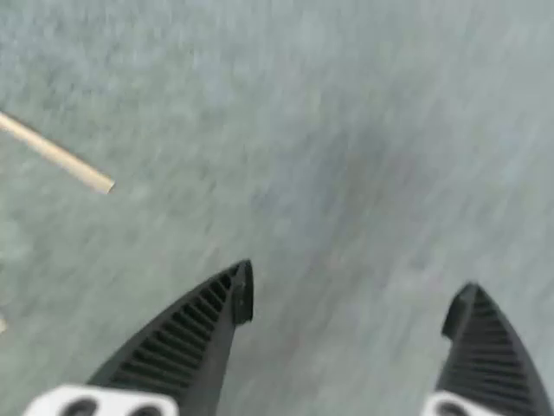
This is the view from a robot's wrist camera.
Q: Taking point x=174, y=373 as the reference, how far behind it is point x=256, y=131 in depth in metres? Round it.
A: 0.23 m
